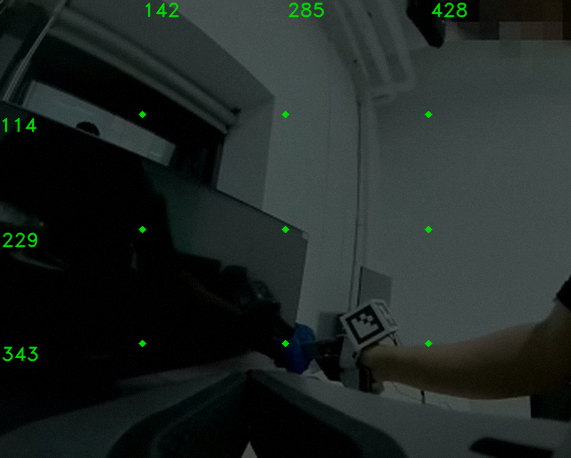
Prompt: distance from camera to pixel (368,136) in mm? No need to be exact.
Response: 1870

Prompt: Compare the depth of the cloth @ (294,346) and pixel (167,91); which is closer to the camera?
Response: cloth @ (294,346)

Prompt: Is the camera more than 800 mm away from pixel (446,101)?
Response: Yes

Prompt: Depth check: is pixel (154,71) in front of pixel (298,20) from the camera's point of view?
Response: Yes

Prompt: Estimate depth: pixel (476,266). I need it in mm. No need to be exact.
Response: 1543

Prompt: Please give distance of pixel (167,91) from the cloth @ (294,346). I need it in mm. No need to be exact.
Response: 854

